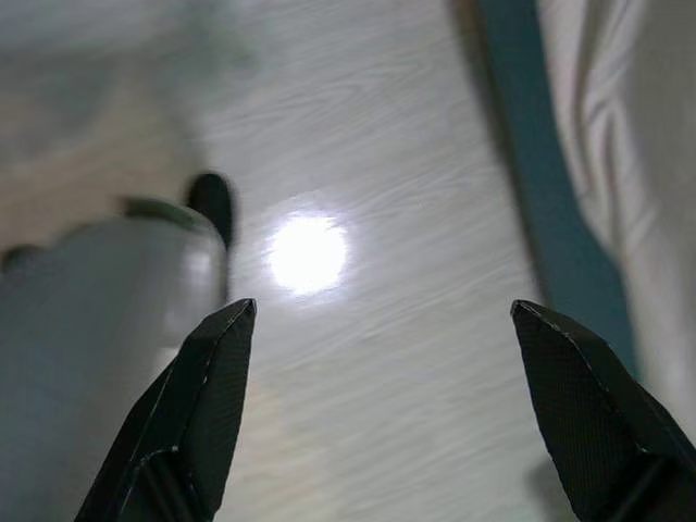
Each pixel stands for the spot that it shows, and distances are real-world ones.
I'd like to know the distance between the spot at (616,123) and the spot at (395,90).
Best guess: 31.7 cm.
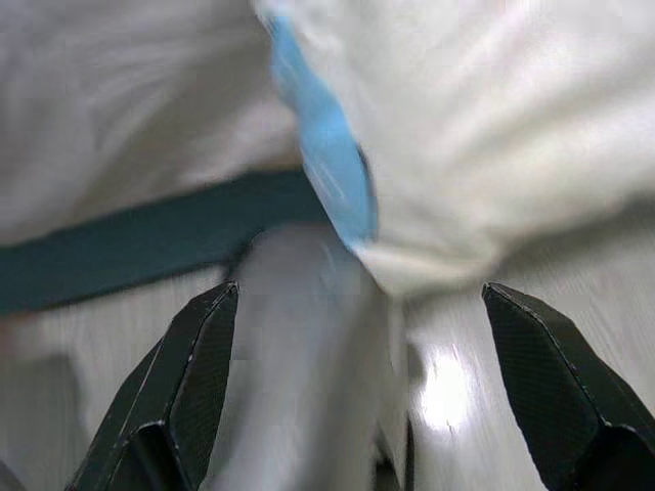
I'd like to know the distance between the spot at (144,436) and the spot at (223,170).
Best guess: 22.9 cm.
